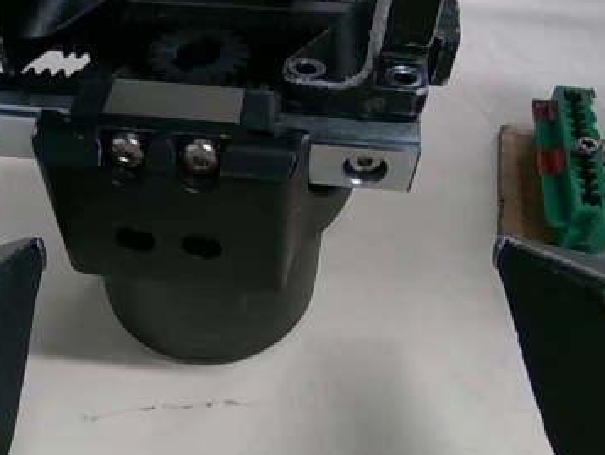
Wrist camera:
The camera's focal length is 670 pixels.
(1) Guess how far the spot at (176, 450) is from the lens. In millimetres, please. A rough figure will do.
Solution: 124mm.
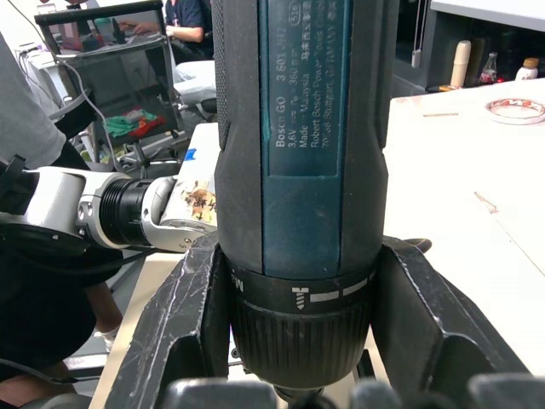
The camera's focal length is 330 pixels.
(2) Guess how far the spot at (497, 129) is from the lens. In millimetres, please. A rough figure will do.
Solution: 513mm.
